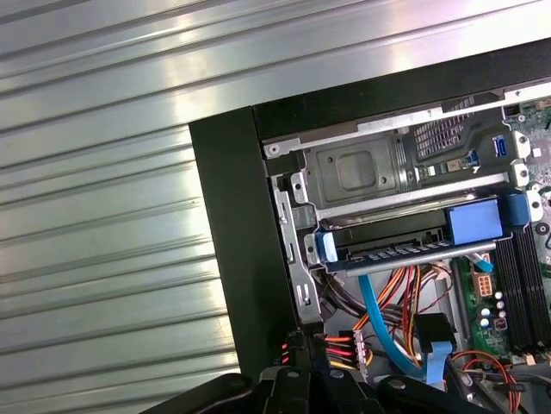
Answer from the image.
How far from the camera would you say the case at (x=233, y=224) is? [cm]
It's roughly 18.5 cm from the lens.

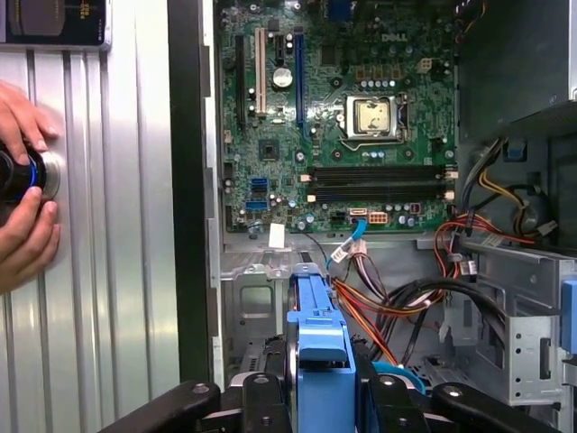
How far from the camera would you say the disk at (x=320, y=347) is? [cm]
It's roughly 12.5 cm from the lens.

